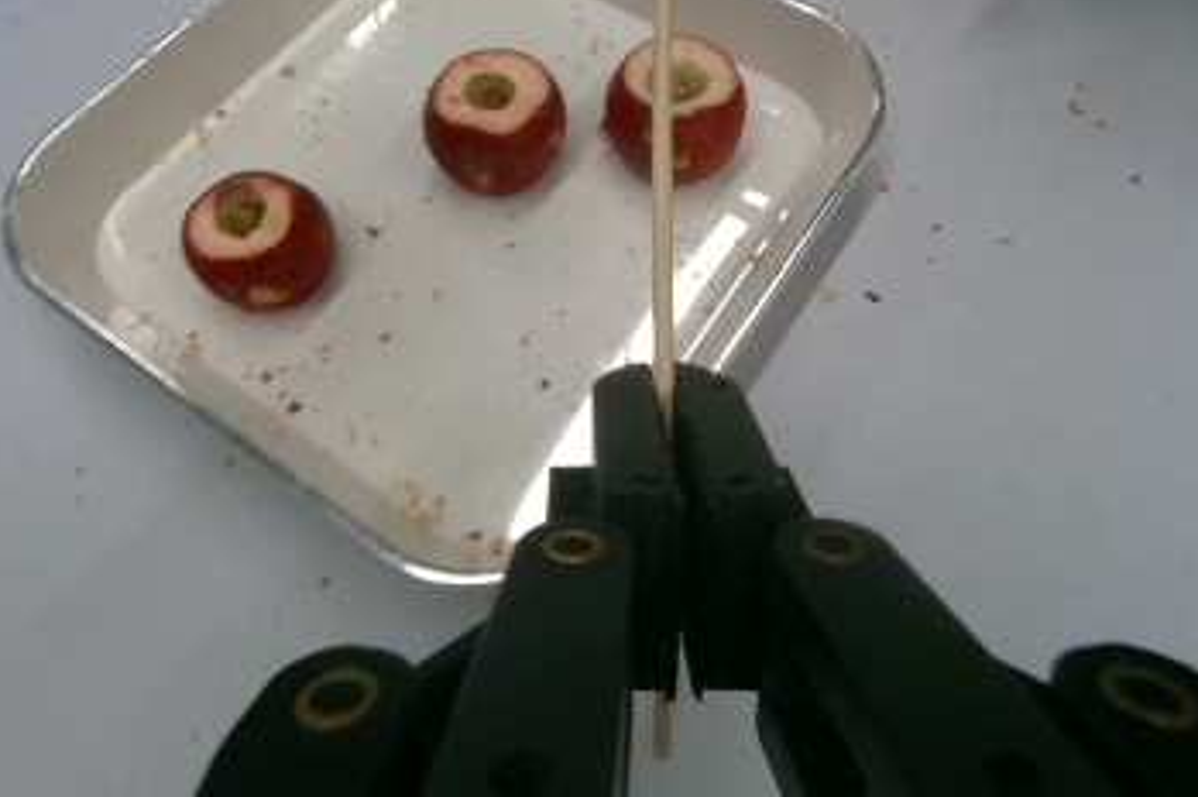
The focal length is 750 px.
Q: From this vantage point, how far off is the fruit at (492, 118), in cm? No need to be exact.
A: ~15 cm
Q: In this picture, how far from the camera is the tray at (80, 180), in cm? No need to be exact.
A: ~17 cm
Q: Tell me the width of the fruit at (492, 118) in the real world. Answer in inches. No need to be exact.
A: ~1 in
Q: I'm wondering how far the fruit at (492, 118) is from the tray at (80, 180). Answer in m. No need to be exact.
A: ~0.10 m
